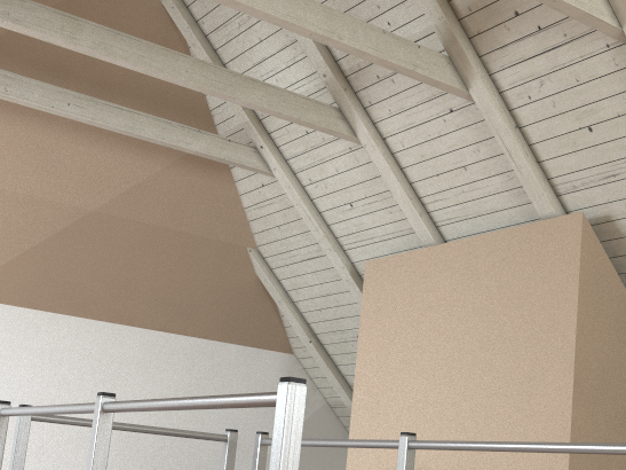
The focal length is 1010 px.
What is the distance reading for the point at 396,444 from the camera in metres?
2.56

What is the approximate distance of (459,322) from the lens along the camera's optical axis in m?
3.34

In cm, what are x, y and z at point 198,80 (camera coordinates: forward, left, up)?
(327, 36, 48)

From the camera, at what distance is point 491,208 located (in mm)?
3337

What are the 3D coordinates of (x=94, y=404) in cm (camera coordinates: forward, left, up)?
(218, 46, -36)

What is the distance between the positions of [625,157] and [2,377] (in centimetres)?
268

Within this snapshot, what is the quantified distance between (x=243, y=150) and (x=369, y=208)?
0.57m

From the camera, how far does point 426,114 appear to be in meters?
3.31

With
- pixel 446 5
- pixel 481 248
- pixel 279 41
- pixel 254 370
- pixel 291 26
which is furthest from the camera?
pixel 254 370

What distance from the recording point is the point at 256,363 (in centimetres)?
482

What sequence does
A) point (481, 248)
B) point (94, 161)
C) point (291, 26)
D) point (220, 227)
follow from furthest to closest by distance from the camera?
point (220, 227) > point (94, 161) > point (481, 248) > point (291, 26)

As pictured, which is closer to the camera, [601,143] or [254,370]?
[601,143]

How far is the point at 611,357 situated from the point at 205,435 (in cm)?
127

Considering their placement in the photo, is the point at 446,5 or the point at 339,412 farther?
the point at 339,412

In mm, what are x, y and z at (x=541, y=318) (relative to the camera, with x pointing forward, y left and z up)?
(3010, -696, -251)

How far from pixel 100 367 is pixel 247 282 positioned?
0.75 m

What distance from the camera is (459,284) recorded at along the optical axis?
133 inches

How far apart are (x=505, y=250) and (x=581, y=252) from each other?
0.34m

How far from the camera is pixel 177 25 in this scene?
3.93 metres

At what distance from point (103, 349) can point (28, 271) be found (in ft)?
1.57

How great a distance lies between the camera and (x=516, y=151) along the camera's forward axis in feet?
10.0

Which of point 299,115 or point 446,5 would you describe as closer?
point 446,5

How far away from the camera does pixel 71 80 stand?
3940 millimetres
